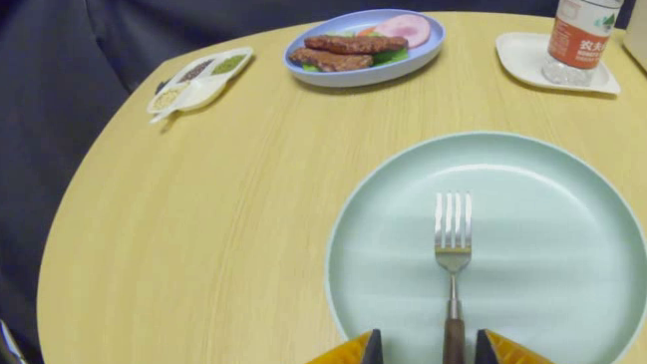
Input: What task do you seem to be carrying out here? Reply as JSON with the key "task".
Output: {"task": "picking up or placing a fork on a plate"}
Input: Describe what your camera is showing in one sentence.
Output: A light wooden table holds a large pale green plate with a fork at the gripper's fingers, and further back are a dish of browned meat-like food, a small divided dish of seasonings, and a bottle on a white tray.
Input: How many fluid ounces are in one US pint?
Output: 16 fluid ounces
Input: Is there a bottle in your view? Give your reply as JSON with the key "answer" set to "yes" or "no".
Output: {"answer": "yes"}
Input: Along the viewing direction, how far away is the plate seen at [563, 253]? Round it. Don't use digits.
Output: Sixteen centimetres.
